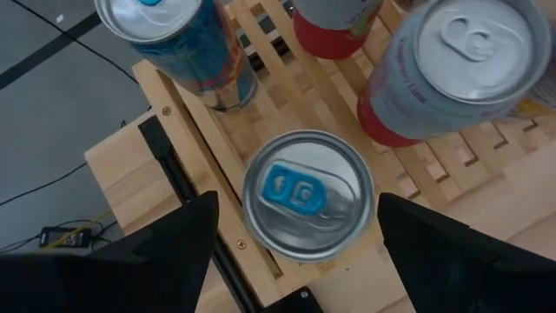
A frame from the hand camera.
Q: As a shutter curtain closes across the frame starting from the left, which is hidden last, the blue-topped can at pixel 178,30 or the silver can at pixel 307,192?
Options: the silver can | the blue-topped can
A: the silver can
Q: If this photo were cut into a left photo and a right photo, which one, left or right, would the blue-topped can at pixel 178,30 mostly fit into?
Options: left | right
A: left
